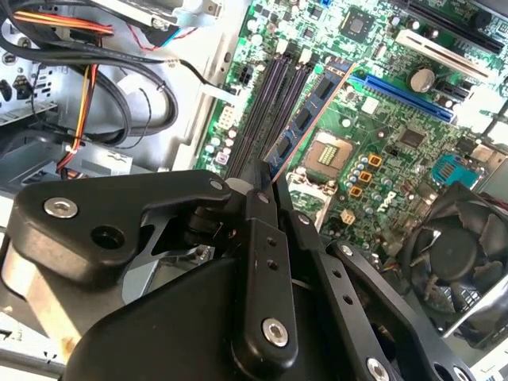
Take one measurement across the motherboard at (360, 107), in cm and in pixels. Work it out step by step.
True span ≈ 24.8 cm
Opposite edges: (232, 62), (495, 154)
Span in pixels = sqrt((495 - 232)^2 + (154 - 62)^2) = 279 px
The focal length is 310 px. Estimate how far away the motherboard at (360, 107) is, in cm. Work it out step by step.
Depth = focal length * true span / span in pixels = 310 * 24.8 / 279 = 27.6 cm
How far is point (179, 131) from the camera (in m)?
0.317
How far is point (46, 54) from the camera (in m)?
0.232
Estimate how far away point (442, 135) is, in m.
0.297
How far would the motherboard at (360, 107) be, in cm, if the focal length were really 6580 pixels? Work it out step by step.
Depth = focal length * true span / span in pixels = 6580 * 24.8 / 279 = 584.9 cm
